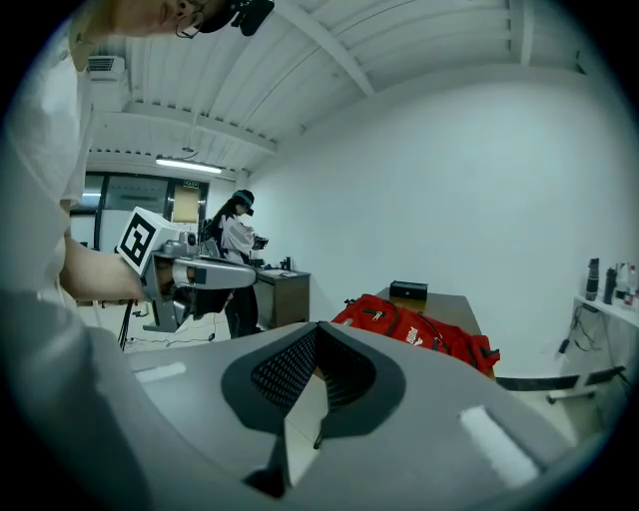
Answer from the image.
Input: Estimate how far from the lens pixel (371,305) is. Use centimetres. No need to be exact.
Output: 48
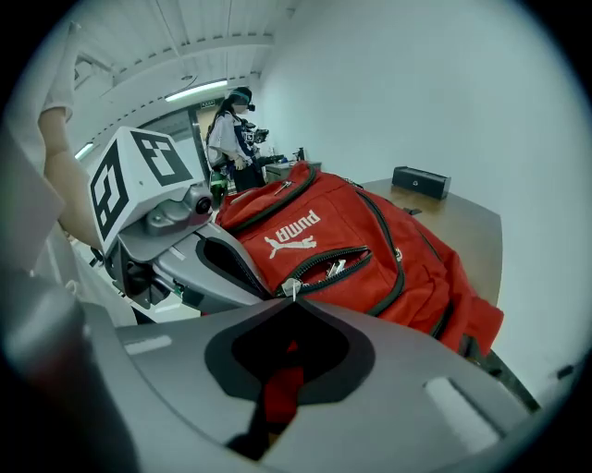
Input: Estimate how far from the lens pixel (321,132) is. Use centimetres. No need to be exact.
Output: 122
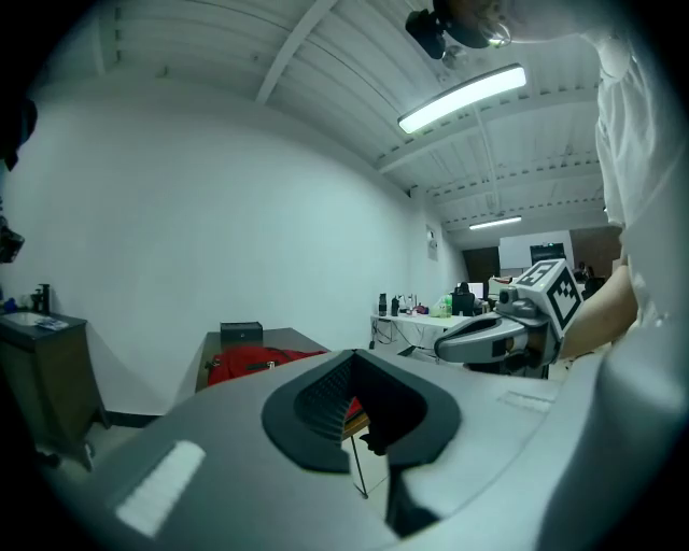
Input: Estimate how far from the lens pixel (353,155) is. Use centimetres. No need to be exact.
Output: 181
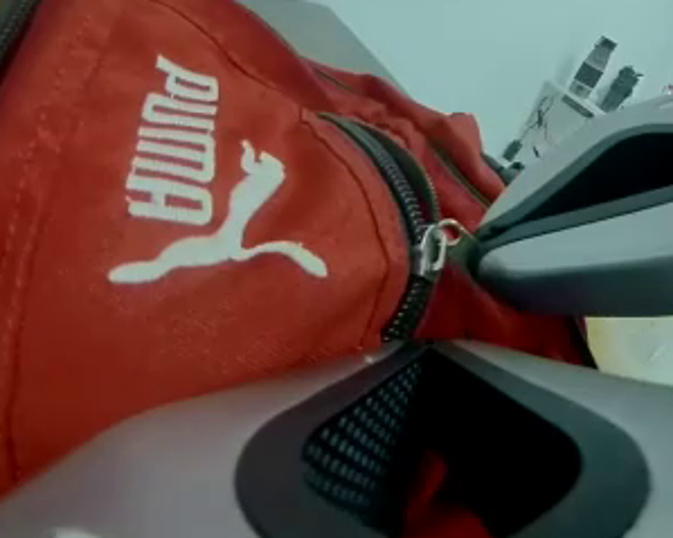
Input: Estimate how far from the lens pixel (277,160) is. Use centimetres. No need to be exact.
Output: 11
